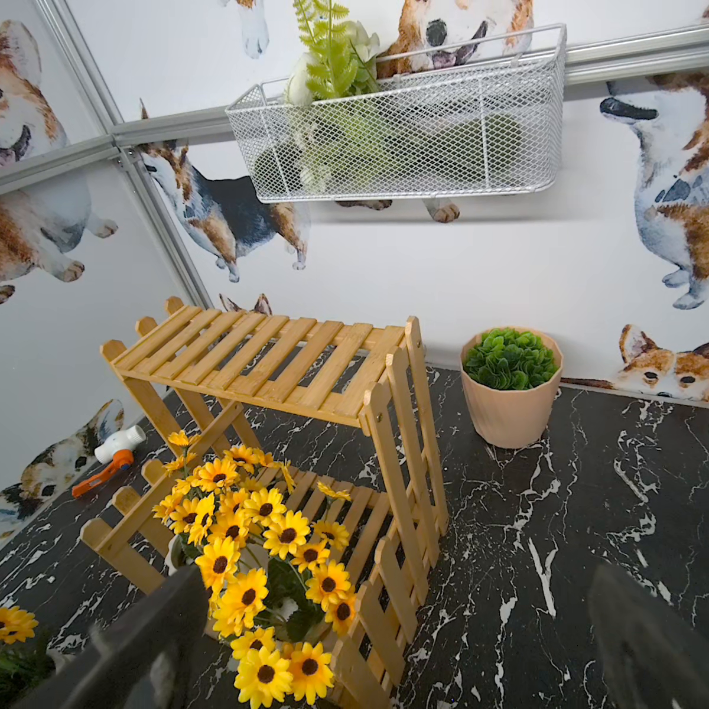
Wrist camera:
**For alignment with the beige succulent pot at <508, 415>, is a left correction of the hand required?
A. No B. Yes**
A

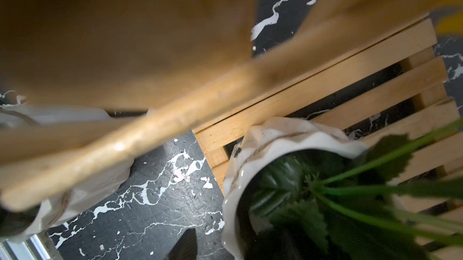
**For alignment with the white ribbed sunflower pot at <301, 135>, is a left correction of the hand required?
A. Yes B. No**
B

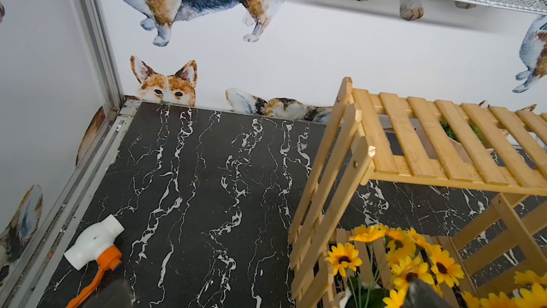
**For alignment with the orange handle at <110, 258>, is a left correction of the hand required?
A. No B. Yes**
B

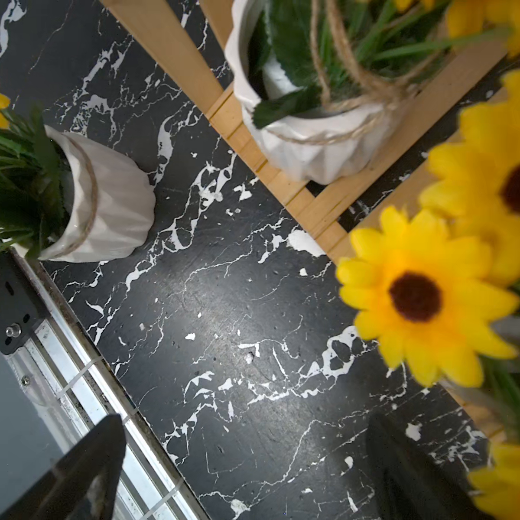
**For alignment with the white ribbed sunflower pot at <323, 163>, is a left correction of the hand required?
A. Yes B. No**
B

